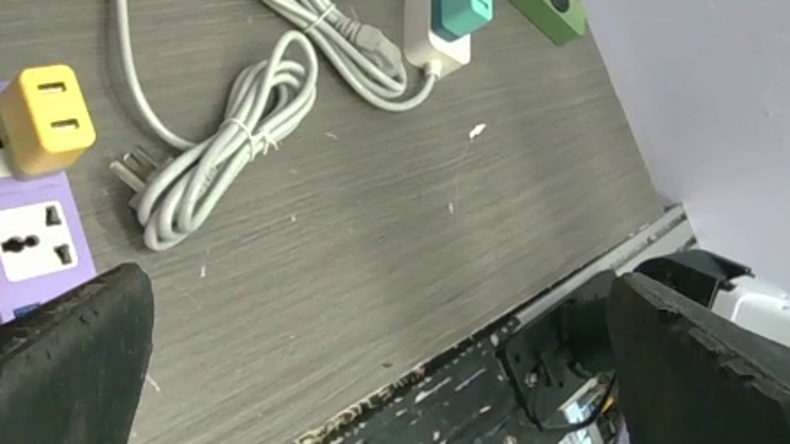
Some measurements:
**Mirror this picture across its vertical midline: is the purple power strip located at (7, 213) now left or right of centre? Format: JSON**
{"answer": "right"}

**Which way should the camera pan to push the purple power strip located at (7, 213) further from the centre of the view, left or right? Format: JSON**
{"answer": "right"}

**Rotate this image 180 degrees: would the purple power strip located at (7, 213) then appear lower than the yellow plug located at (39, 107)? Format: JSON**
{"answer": "no"}

